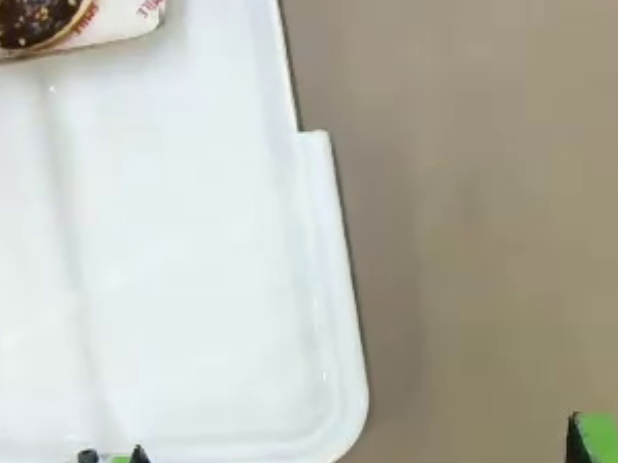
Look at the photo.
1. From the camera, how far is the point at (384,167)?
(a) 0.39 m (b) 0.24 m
(a) 0.39 m
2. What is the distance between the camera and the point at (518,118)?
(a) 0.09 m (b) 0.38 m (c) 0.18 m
(b) 0.38 m
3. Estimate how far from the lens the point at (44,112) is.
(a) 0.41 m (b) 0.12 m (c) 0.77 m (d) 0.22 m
(a) 0.41 m
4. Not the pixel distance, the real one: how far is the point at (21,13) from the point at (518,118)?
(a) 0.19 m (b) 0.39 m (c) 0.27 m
(c) 0.27 m
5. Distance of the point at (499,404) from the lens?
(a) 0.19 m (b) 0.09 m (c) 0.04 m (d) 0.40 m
(d) 0.40 m
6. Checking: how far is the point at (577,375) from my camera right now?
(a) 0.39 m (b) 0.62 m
(a) 0.39 m
